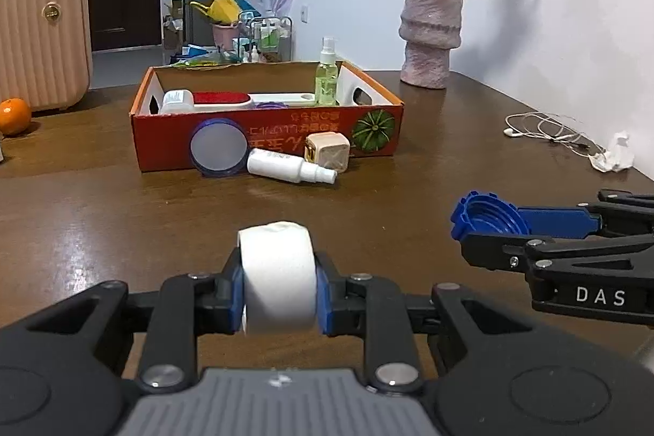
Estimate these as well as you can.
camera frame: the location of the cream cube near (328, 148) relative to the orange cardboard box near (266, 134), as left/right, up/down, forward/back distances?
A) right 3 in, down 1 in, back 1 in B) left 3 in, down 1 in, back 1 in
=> A) right 3 in, down 1 in, back 1 in
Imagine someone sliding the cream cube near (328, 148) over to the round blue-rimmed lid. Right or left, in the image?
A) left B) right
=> A) left
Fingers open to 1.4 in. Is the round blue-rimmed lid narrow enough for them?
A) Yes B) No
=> B) No
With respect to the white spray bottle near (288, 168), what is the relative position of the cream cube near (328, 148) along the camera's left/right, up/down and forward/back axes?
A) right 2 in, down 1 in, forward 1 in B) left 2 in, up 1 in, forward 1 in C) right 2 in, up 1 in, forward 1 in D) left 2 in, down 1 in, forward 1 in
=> C) right 2 in, up 1 in, forward 1 in
